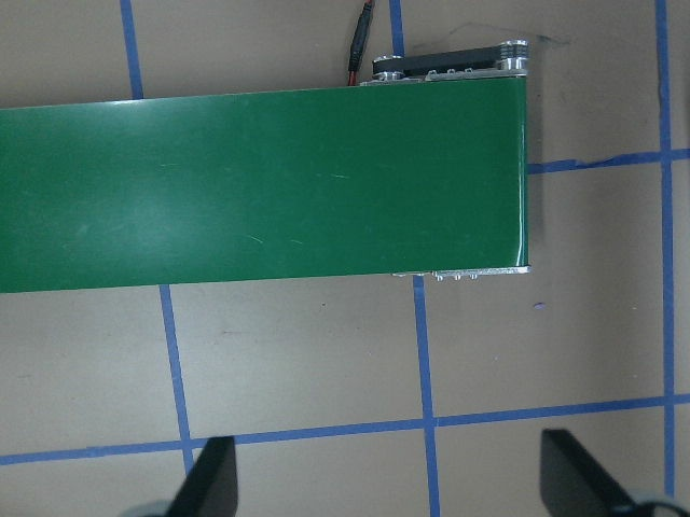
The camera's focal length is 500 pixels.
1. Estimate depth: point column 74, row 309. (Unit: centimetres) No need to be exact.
49 centimetres
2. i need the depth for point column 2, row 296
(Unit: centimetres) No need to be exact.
48 centimetres
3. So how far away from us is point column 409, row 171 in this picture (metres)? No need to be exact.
0.40 metres
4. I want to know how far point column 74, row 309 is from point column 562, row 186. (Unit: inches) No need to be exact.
19 inches
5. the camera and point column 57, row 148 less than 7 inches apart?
Nope
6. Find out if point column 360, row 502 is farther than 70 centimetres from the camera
Nope
